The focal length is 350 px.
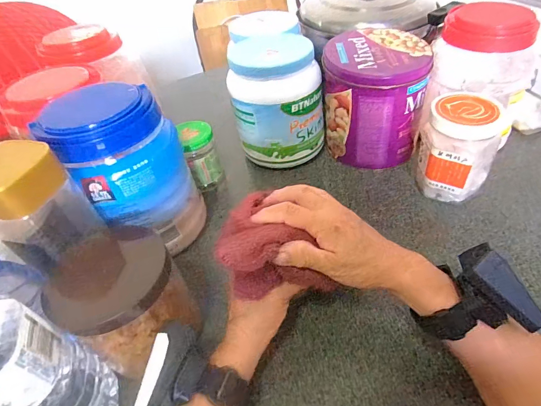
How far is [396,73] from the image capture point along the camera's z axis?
0.43 m

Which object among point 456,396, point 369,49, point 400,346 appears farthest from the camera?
point 369,49

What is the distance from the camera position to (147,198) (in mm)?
396

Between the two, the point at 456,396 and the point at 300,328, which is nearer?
the point at 456,396

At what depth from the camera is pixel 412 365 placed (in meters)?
0.33

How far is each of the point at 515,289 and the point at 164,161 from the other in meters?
0.36

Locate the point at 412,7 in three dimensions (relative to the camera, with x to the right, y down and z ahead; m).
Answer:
(0.240, -0.329, 0.548)

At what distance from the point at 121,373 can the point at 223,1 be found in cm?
113.2

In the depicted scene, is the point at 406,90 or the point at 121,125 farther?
the point at 406,90

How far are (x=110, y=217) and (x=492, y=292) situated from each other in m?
0.37

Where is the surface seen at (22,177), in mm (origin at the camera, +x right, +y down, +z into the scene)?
(-193, -21, 292)

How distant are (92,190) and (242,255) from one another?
175 millimetres

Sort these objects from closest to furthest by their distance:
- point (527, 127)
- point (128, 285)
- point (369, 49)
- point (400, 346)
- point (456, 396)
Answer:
1. point (456, 396)
2. point (400, 346)
3. point (128, 285)
4. point (369, 49)
5. point (527, 127)

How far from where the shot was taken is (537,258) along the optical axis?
0.38m

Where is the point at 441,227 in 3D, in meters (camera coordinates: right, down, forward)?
(0.224, 0.031, 0.435)

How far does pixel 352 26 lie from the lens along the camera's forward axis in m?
0.59

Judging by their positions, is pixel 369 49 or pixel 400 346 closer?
pixel 400 346

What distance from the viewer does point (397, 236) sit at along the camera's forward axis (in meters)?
0.43

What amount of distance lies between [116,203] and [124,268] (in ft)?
0.26

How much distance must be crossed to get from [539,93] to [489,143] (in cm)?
30.4

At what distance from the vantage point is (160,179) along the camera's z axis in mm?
403

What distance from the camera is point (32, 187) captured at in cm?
30.0

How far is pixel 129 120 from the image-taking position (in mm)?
378
